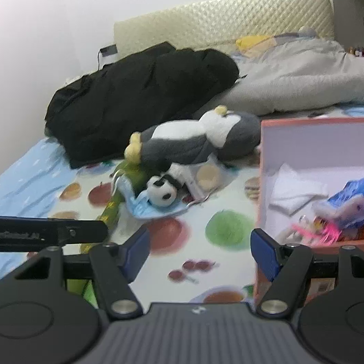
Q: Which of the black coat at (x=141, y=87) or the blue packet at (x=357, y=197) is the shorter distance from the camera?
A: the blue packet
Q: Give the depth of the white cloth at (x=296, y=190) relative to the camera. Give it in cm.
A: 46.4 centimeters
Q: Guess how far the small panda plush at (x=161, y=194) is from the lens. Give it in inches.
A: 19.2 inches
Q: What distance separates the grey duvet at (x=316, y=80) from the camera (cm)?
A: 70.1 centimeters
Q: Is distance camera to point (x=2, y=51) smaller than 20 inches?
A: no
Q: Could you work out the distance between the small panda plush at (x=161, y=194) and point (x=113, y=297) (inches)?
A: 16.7 inches
